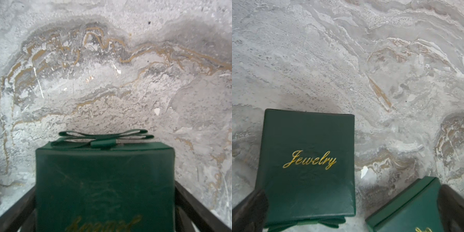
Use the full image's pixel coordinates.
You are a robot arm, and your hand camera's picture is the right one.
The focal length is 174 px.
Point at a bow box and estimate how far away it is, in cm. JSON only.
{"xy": [306, 165], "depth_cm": 14.9}
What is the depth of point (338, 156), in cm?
15.9
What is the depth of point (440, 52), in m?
0.289
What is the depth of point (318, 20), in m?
0.241
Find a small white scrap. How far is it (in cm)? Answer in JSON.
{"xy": [363, 171], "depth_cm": 19.7}
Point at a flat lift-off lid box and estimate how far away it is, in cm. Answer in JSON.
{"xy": [403, 213], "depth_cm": 16.0}
